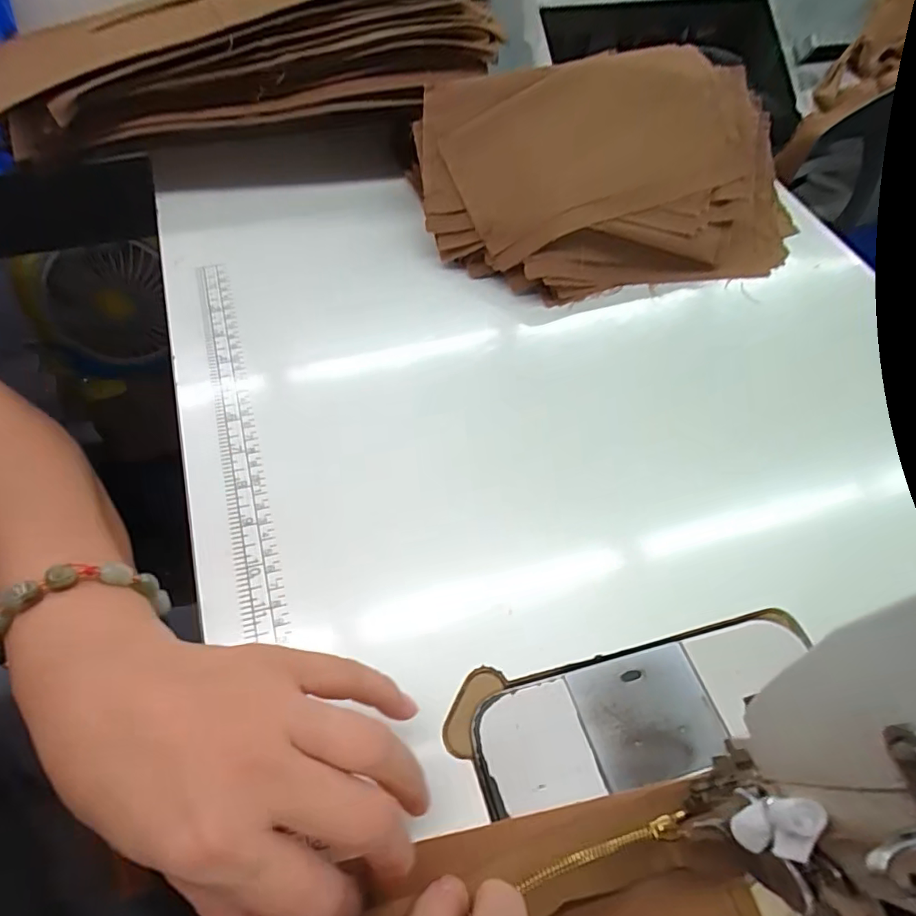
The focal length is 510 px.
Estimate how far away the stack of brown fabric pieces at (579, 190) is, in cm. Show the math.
Endpoints: (420, 199), (771, 149)
Real size ≈ 26.4 cm
Size in pixels = sqrt((771 - 420)^2 + (199 - 149)^2) = 355 px
Distance = focal length * real size / size in pixels = 510 * 26.4 / 355 = 37.9 cm
